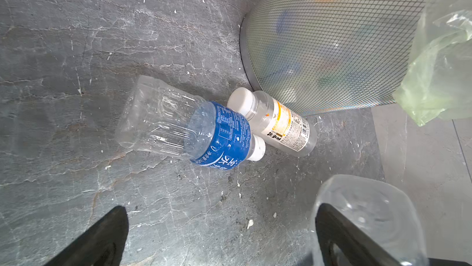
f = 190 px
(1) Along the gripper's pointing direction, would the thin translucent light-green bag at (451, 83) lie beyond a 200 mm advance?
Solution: no
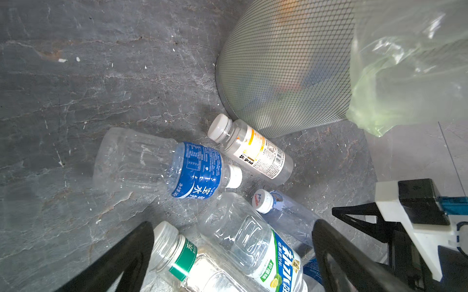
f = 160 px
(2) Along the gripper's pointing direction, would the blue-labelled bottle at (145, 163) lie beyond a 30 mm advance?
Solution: yes
